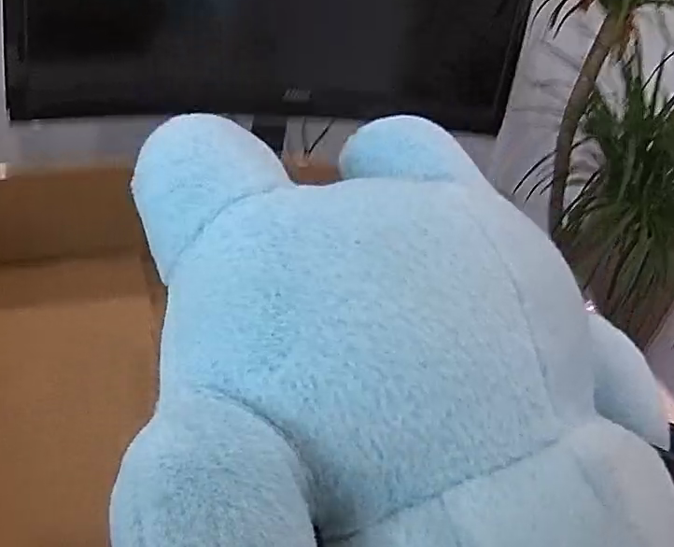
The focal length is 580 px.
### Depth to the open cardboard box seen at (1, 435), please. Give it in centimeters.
22.9 centimetres

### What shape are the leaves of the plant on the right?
They are long, narrow and pointed.

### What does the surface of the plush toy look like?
It is covered in short, fuzzy fur with visible seams.

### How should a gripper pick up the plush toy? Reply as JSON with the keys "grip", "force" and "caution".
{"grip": "pinch one of the protruding stuffed parts or a fold of the body", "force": "gentle but firm enough to compress the stuffing", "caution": "lift slowly, since the soft body may sag or swing"}

